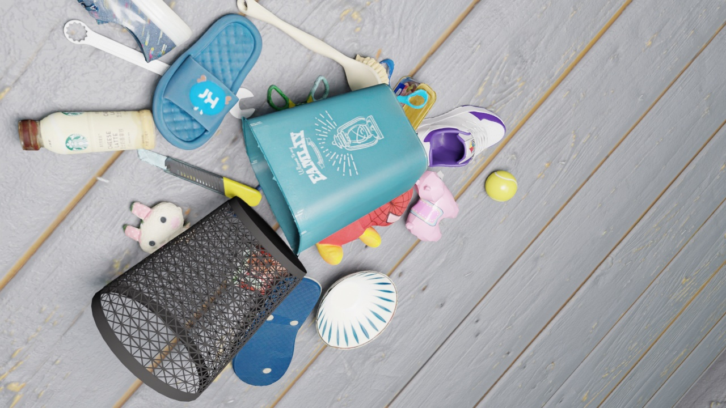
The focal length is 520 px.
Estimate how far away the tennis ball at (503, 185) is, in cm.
109.7
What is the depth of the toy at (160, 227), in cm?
81.3
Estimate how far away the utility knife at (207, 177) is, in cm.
81.5
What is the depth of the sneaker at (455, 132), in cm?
97.1
